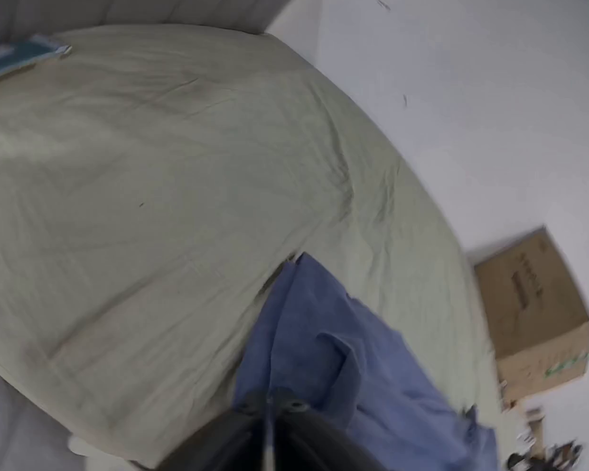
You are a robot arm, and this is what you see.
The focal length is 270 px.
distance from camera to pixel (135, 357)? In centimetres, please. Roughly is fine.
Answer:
11 cm.
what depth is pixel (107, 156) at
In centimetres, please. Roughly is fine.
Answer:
16 cm.
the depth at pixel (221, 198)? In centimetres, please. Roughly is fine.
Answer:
22 cm.
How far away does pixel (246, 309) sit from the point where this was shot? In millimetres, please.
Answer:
175 mm.
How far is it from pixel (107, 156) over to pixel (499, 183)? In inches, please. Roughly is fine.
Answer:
55 in.
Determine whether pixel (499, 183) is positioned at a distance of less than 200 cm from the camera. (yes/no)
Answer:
Yes.
